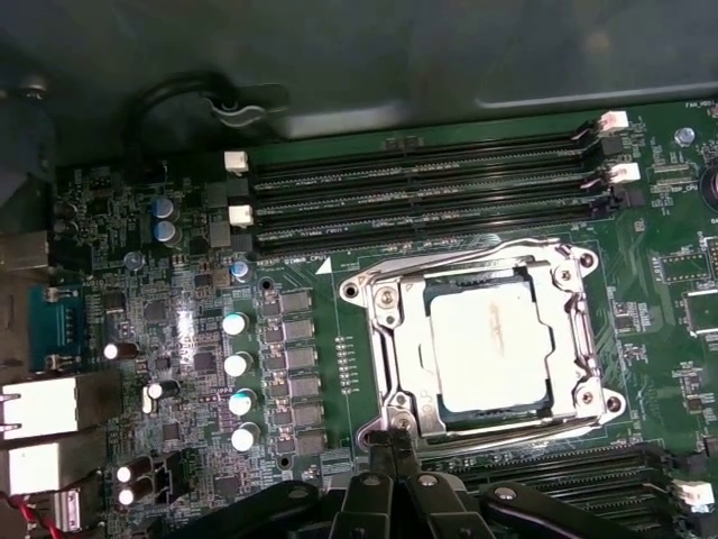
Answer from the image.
Guess how far the point at <187, 422> is from the lens.
1. 8 centimeters 2. 66 centimeters 3. 33 centimeters 4. 16 centimeters

4. 16 centimeters

depth from camera for the point at <171, 451>
1. 44 centimeters 2. 16 centimeters 3. 26 centimeters 4. 9 centimeters

2. 16 centimeters

What's the z-distance of the green circuit board located at <190, 337> from the camera?
1. 17 centimeters 2. 7 centimeters 3. 11 centimeters

1. 17 centimeters

Give me the direct distance from the green circuit board located at <190, 337> to the point at <623, 477>.
1. 7 centimeters 2. 17 centimeters 3. 27 centimeters 4. 11 centimeters

2. 17 centimeters

So how far away from us is the point at <42, 82> in this picture?
1. 21 centimeters 2. 4 centimeters 3. 7 centimeters 4. 13 centimeters

4. 13 centimeters

In the actual world, the point at <488, 513> is how far from the point at <171, 451>?
1. 17 centimeters 2. 11 centimeters

2. 11 centimeters

Estimate how far from the lens the point at <146, 44> is.
1. 12 centimeters 2. 6 centimeters 3. 3 centimeters

1. 12 centimeters

